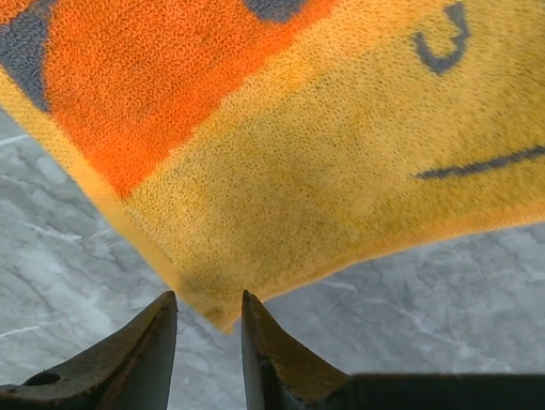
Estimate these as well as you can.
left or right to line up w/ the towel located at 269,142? Right.
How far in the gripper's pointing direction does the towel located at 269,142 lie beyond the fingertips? 2.5 cm.
